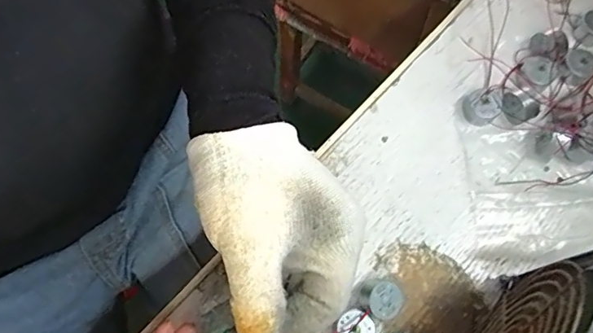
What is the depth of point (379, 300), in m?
0.279
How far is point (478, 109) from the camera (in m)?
0.324
